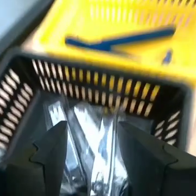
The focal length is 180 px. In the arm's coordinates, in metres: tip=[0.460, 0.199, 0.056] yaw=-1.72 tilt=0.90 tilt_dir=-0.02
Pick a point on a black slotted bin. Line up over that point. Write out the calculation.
Black slotted bin: pixel (103, 89)
Going straight down, the gripper lands at: (99, 150)
Error right in the image ≈ 0.008 m
Error up in the image ≈ 0.049 m
Image right, in the arm's axes = (cos(yaw), sin(yaw)) = (cos(-1.72), sin(-1.72)) = (-0.149, -0.989)
Image up, in the arm's axes = (-sin(yaw), cos(yaw)) = (0.989, -0.149)
Move = error right × image right + error up × image up = 0.008 × (-0.149, -0.989) + 0.049 × (0.989, -0.149) = (0.047, -0.015) m
Target = tip + move = (0.460, 0.199) + (0.047, -0.015) = (0.507, 0.184) m
Length of the move = √(0.047² + (-0.015)²) = 0.049 m
Already lined up (within 0.02 m)? 0.049 ≥ 0.02, so no
